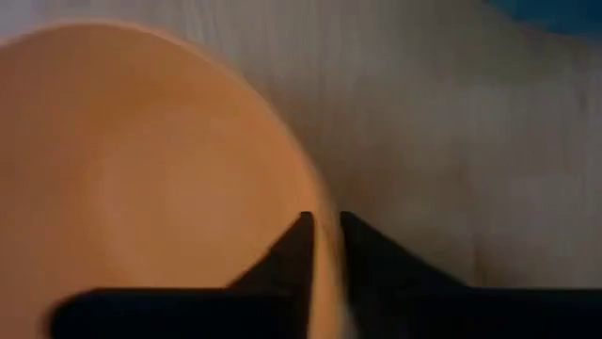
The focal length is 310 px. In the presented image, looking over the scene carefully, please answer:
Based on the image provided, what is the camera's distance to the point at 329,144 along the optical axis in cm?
14.7

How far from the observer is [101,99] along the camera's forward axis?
0.136 metres

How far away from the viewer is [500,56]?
0.125 metres

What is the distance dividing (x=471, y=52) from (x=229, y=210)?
0.440 feet

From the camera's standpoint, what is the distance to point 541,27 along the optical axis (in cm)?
12.1

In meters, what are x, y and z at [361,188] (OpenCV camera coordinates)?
(0.028, 0.008, 0.148)

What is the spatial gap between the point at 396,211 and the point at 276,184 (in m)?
0.060

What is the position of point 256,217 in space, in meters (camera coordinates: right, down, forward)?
(-0.024, 0.023, 0.157)

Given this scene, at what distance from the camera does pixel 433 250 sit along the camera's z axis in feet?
0.479

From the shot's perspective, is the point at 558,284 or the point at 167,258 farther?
the point at 167,258

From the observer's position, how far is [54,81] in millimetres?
118

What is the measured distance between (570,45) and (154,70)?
0.547ft

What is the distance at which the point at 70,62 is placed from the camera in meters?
0.113

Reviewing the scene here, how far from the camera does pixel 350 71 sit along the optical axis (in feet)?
0.456

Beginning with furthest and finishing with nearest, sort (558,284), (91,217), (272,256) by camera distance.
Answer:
(91,217)
(558,284)
(272,256)

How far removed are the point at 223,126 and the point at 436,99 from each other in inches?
3.91
